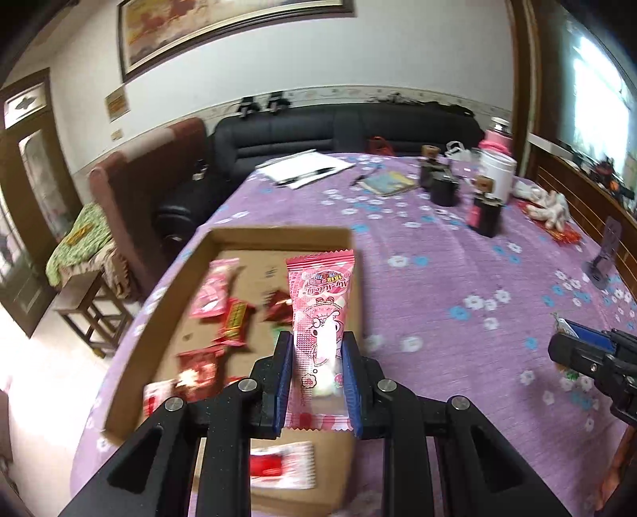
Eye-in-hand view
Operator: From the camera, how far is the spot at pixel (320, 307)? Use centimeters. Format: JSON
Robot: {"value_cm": 12.2}
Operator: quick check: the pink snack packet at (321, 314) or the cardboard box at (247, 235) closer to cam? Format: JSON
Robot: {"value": "pink snack packet"}
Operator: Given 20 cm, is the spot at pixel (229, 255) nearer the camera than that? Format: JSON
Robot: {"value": false}
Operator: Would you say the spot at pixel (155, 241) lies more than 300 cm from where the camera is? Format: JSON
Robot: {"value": false}
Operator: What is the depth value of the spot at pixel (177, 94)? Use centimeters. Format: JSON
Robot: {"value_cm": 127.5}
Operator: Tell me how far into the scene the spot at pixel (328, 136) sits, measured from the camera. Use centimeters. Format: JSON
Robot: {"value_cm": 127.2}
